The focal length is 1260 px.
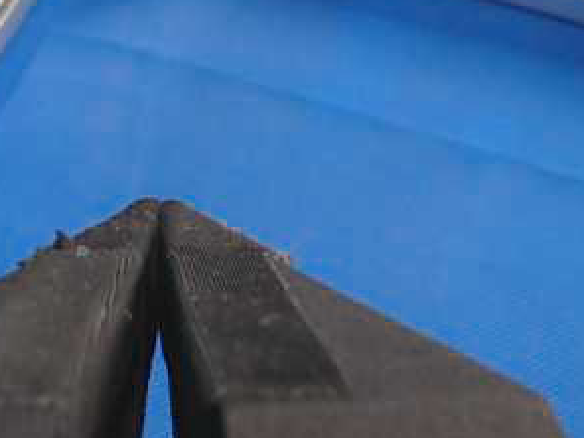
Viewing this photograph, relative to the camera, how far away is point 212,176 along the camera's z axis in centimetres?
29.7

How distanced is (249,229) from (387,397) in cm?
20.9

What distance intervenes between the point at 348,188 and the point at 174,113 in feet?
0.154

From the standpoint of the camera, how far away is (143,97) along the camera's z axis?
311 millimetres

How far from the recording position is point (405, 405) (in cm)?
7.7

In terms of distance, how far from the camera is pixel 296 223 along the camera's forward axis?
11.44 inches

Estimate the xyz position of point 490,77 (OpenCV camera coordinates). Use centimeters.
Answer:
(5.1, -3.6, 33.0)

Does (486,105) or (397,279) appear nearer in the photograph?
(397,279)

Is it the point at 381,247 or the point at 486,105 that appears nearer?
the point at 381,247

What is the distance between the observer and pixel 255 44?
0.328 meters

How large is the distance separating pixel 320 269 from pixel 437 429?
0.208 m

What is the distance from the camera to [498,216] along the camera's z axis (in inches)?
11.79

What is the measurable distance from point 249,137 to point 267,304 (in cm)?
20.6

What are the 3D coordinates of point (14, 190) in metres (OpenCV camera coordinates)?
(-0.064, -0.007, 0.287)

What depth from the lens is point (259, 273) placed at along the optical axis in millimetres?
114

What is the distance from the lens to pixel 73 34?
32.3 centimetres

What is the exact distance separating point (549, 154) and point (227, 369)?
240 millimetres

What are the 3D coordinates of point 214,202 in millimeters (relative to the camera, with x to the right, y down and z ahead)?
(-18, -4, 291)

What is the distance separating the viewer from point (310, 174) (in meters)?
0.301

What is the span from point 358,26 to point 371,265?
80 mm
